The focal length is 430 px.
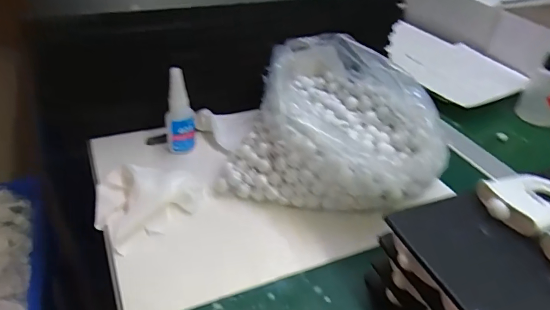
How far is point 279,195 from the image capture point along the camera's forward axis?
0.464 meters

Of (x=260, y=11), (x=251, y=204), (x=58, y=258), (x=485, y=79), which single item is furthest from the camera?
(x=58, y=258)

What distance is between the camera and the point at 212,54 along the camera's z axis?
0.591 m

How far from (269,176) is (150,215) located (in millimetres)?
128

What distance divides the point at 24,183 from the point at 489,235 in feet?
2.943

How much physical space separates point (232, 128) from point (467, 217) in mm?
322

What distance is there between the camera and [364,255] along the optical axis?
1.379 ft

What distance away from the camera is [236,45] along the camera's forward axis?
1.883 ft

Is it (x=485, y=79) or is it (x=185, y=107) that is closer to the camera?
(x=185, y=107)

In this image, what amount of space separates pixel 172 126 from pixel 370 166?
232mm

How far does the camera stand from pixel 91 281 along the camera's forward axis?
967mm

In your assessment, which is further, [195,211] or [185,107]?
[185,107]

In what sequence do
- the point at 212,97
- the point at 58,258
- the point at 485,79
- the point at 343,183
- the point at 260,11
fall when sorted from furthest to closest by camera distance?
the point at 58,258
the point at 485,79
the point at 212,97
the point at 260,11
the point at 343,183

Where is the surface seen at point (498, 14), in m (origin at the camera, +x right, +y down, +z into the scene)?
(0.409, -0.256, 0.790)

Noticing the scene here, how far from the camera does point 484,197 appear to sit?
0.360m

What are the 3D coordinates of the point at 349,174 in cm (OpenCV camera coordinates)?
(7.3, 1.9, 42.4)

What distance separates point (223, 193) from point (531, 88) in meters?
0.517

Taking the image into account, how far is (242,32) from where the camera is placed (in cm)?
53.8

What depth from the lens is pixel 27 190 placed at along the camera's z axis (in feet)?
2.929

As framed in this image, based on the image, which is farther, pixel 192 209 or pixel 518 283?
pixel 192 209

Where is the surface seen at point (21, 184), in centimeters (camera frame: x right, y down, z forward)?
(-52.6, 6.1, 89.6)

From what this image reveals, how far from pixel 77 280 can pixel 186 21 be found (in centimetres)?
70.8

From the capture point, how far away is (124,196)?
1.487ft
